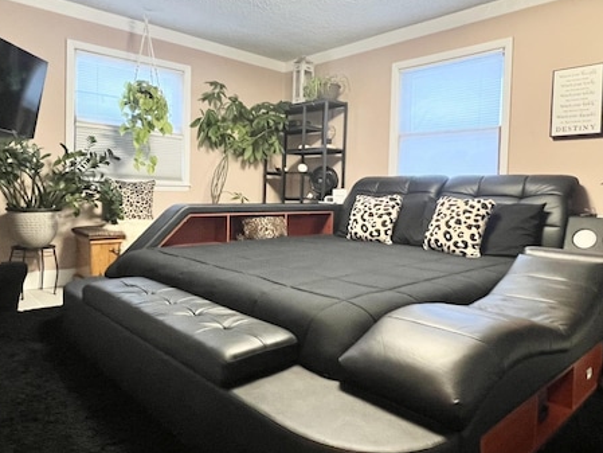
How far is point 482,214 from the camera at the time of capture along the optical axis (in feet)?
9.04

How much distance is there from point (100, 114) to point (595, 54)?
4.04 metres

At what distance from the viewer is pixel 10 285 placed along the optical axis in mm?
3024

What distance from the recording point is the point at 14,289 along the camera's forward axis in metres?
3.05

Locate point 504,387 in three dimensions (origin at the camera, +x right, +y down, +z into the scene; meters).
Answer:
(0.55, 0.43, 1.17)

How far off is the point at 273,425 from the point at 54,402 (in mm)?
1188

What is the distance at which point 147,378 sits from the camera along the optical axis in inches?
63.8

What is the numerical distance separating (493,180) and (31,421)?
2.96 meters

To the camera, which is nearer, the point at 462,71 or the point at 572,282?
the point at 572,282

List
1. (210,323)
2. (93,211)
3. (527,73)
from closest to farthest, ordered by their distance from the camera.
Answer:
(210,323), (527,73), (93,211)

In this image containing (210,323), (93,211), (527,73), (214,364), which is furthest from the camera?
(93,211)

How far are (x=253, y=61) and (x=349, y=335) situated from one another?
14.1 feet

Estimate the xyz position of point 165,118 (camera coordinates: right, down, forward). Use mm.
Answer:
(-1253, -1004, 4100)

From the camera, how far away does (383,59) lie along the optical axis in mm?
4255

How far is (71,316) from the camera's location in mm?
2299

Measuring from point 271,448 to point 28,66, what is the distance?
11.3 ft

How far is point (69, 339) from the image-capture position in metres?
2.37

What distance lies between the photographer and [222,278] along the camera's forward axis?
1922mm

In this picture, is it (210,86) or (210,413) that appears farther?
(210,86)

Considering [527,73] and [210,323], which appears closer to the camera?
[210,323]

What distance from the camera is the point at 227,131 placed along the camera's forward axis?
15.4 feet

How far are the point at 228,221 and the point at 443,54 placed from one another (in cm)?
237

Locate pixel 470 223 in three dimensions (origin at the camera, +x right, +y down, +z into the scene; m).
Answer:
(1.08, -0.02, 2.75)
